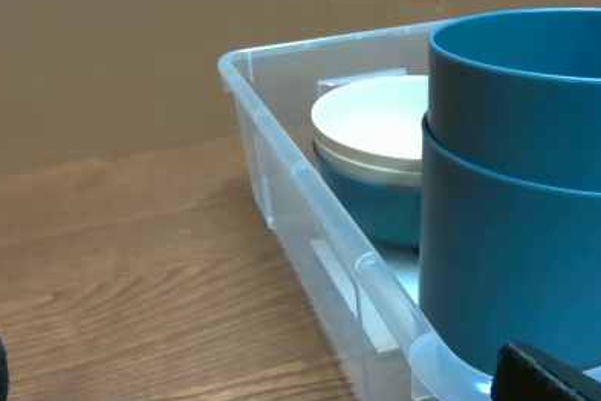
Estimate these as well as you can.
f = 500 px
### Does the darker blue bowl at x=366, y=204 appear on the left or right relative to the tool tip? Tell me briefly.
I'd say right.

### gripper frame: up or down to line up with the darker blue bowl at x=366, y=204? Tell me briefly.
Go down.

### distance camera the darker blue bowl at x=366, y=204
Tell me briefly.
That's 35.9 centimetres.

